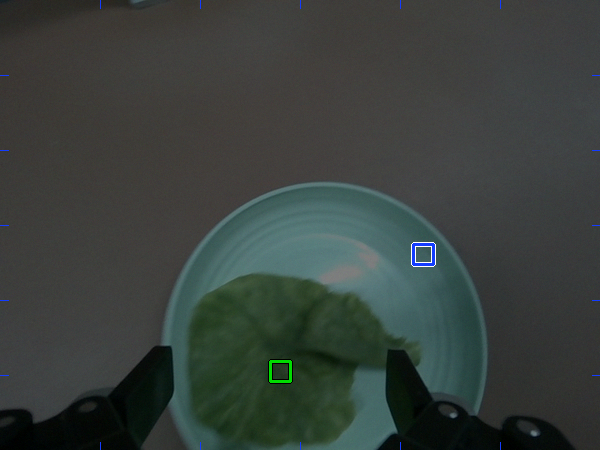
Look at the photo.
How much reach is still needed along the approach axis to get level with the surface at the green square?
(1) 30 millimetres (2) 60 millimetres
2
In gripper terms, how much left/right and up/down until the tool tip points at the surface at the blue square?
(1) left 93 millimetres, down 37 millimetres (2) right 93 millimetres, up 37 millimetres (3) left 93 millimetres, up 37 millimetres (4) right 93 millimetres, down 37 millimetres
2
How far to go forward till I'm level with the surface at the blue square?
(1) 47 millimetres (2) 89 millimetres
2
